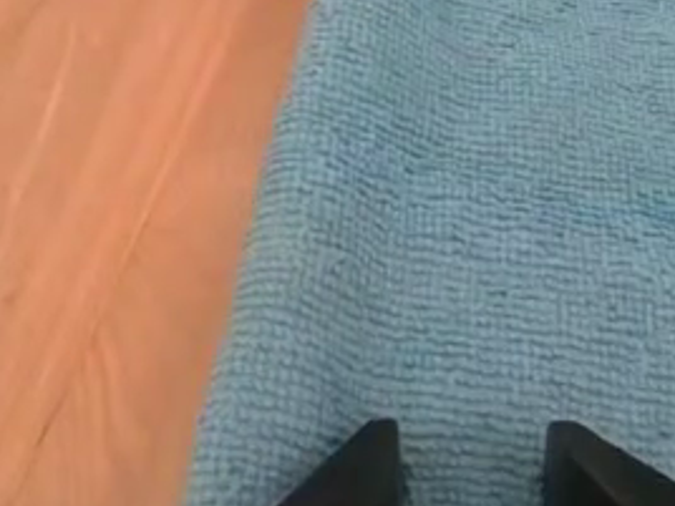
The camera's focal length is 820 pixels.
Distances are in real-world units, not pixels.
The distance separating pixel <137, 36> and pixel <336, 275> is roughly 5.7 centimeters.
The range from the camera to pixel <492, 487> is 10.4 centimeters.
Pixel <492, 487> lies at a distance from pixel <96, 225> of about 6.8 centimeters.
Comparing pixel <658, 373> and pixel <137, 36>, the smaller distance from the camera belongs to pixel <658, 373>.
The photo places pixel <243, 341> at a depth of 10.8 centimeters.
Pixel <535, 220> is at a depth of 12.6 centimeters.
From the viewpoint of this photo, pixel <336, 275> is 11.6 centimeters away.
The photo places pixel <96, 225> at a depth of 12.2 centimeters.
